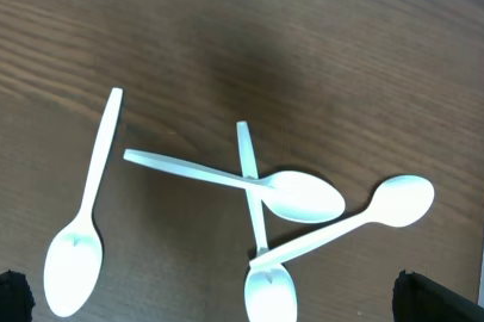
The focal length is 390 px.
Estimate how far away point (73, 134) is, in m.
0.296
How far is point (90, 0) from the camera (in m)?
0.330
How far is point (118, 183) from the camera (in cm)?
29.0
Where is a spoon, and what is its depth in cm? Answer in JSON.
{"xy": [74, 255], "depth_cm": 26.5}
